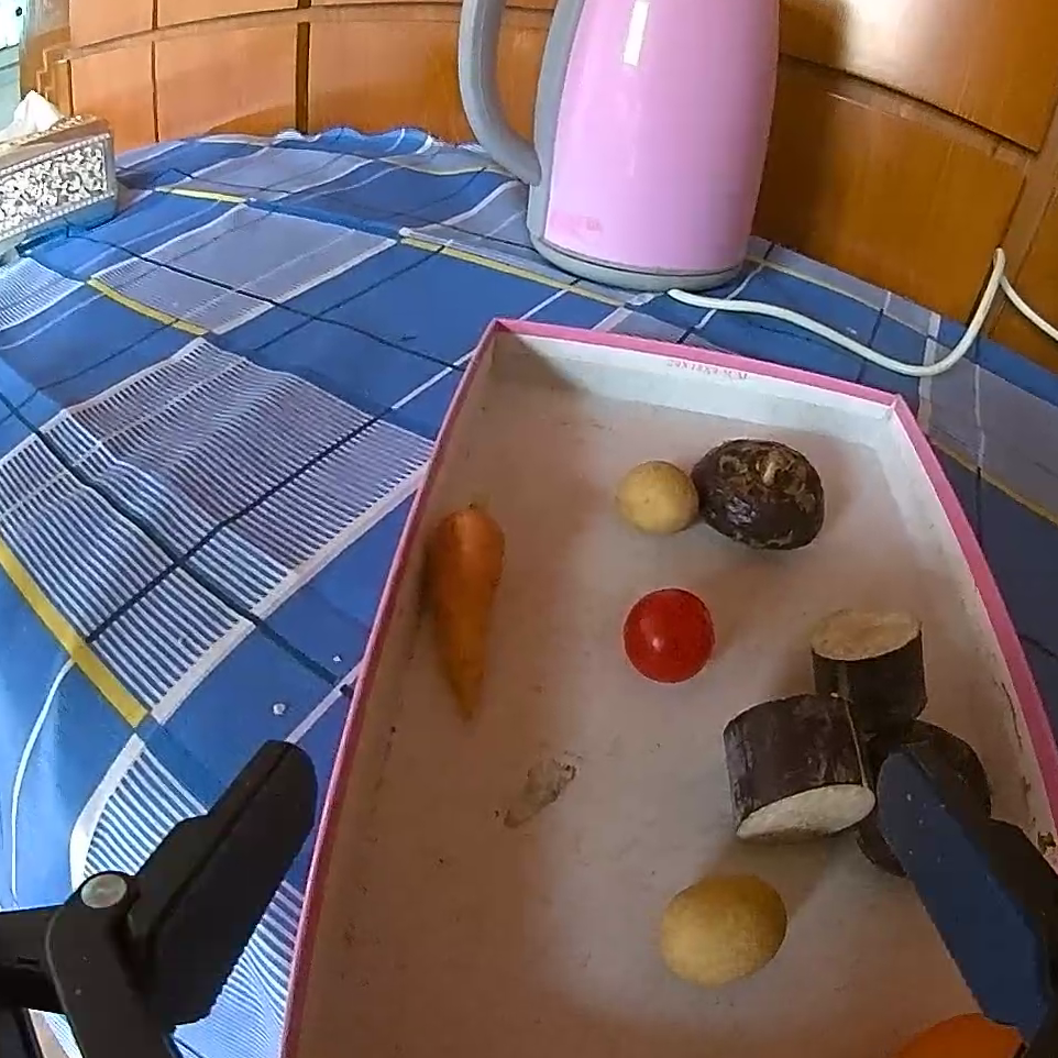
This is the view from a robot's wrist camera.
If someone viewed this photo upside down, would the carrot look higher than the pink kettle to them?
Yes.

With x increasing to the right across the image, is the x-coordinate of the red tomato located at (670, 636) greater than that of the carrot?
Yes.

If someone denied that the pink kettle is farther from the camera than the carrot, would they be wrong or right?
Wrong.

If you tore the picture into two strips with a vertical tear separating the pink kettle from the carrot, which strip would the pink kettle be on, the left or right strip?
Right.

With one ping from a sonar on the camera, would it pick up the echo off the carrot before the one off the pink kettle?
Yes.

